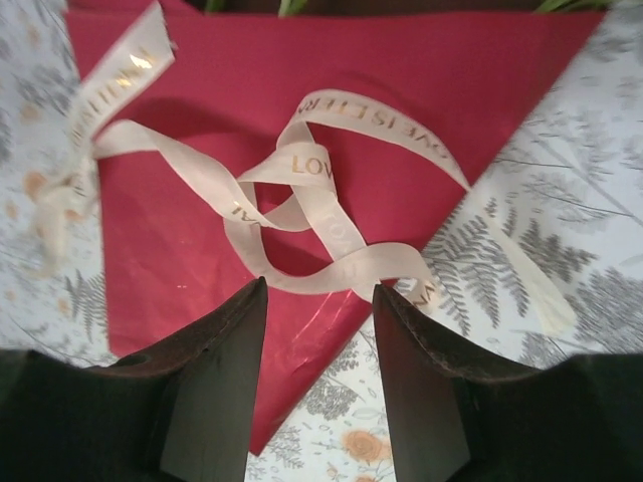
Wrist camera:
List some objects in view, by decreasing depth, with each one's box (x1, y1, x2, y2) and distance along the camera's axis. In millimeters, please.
1. cream printed ribbon: [32, 3, 576, 333]; 225 mm
2. red paper sheet: [68, 10, 601, 453]; 220 mm

